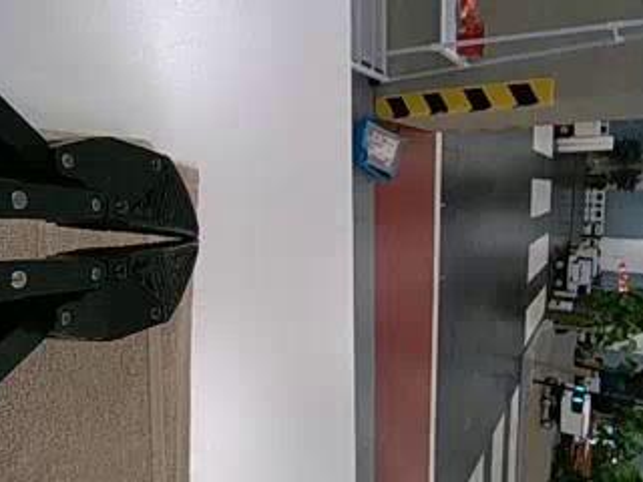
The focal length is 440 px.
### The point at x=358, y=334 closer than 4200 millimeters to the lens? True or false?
true

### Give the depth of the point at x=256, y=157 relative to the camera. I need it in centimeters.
33.7 centimeters

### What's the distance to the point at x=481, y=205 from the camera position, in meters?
3.838 meters

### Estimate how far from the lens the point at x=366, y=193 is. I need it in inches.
82.6 inches

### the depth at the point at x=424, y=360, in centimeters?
291.9 centimeters

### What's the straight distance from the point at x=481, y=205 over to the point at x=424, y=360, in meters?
1.630 meters

